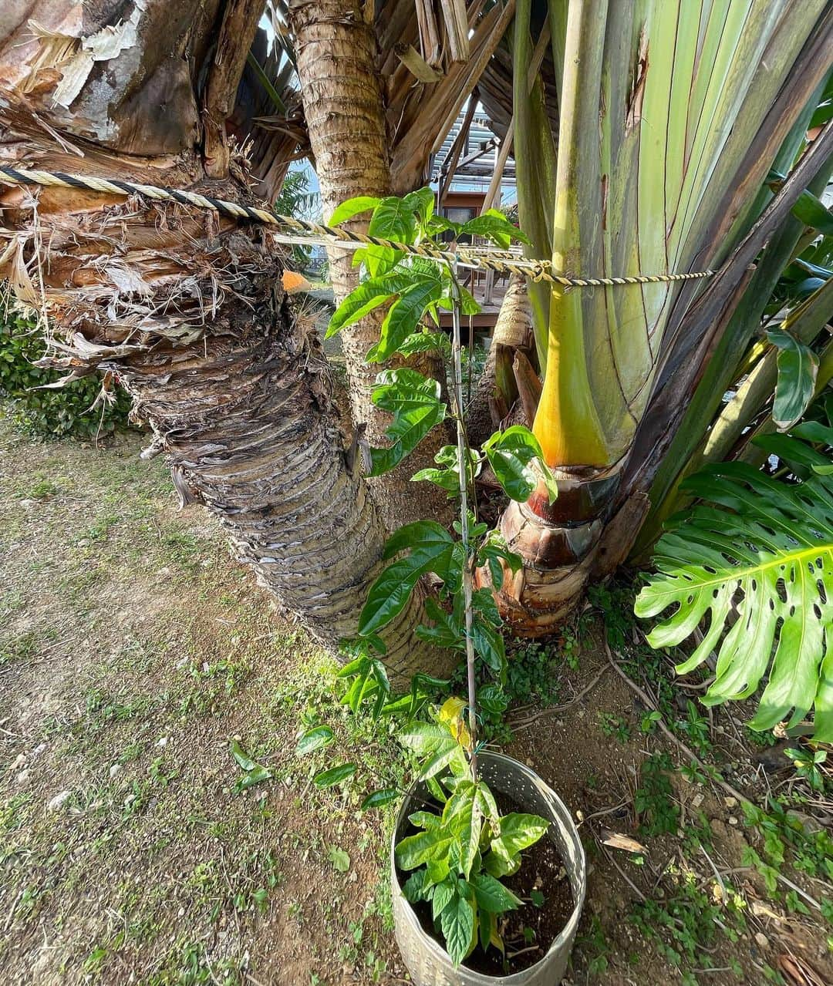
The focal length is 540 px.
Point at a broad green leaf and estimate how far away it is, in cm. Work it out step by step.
Location: (406, 571)
Edge pixels: (360, 633), (440, 525)
Size in pixels = sqrt((440 - 360)^2 + (633 - 525)^2) = 134 px
Actual size: about 22.6 cm
Depth = focal length * actual size / size in pixels = 540 * 22.6 / 134 = 91.1 cm
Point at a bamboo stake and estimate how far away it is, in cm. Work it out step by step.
Location: (463, 520)
Edge pixels: (455, 264), (475, 777)
Size in pixels = sqrt((475 - 455)^2 + (777 - 264)^2) = 513 px
Actual size: about 79.7 cm
Depth = focal length * actual size / size in pixels = 540 * 79.7 / 513 = 83.9 cm
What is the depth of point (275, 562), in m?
1.007
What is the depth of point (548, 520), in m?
1.285
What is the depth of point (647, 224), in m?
0.941
